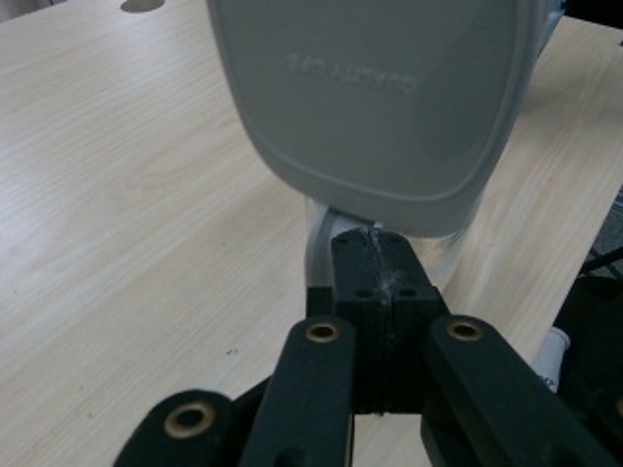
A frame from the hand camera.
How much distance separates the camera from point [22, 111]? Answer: 36 cm
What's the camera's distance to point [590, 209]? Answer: 26 cm
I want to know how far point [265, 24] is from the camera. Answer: 10 cm
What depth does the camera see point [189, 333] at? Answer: 22 cm
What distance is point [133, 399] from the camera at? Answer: 20 cm
